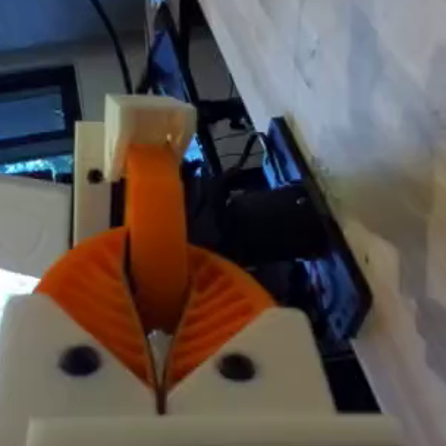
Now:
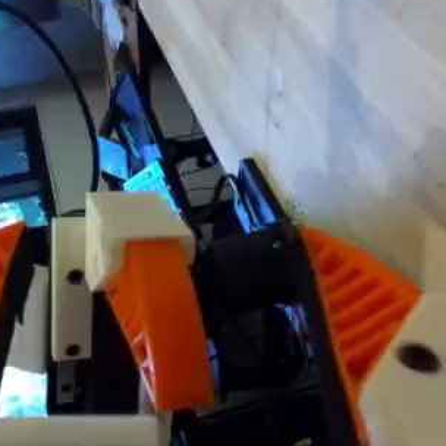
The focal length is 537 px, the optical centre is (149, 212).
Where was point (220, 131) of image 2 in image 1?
[253, 88]
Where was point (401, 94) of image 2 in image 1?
[426, 51]
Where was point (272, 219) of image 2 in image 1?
[297, 176]
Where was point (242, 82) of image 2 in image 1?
[278, 41]
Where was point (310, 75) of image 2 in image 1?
[342, 33]
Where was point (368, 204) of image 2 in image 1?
[389, 161]
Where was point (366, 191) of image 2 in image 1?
[387, 148]
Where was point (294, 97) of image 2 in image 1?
[326, 55]
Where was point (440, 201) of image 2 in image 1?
out of view
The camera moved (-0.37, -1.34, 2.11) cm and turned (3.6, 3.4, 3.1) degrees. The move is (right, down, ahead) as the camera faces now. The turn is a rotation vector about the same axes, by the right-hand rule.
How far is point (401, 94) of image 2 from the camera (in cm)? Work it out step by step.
Match in image 1: (426, 51)
Lens distortion: small
With the camera's turn undone = (426, 51) rotated by (-3.6, -3.4, -3.1) degrees = (375, 78)
Parallax in x = 375 - 401 = -26 px
Pixels from centre = 375 - 149 = 226 px
Depth = (focal length * move right - pixels from centre * move ahead) / parallax = (537 * (-0.37) - 226 * 2.11) / (-26) = (-198.69 - 476.86) / (-26) = -675.55 / (-26) = 26.0 cm
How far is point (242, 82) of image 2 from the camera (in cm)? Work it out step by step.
Match in image 1: (278, 41)
Lens distortion: small
With the camera's turn undone = (278, 41) rotated by (-3.6, -3.4, -3.1) degrees = (235, 74)
Parallax in y = 74 - 82 = -8 px, too small to triangulate
Depth by eye: about 47.5 cm
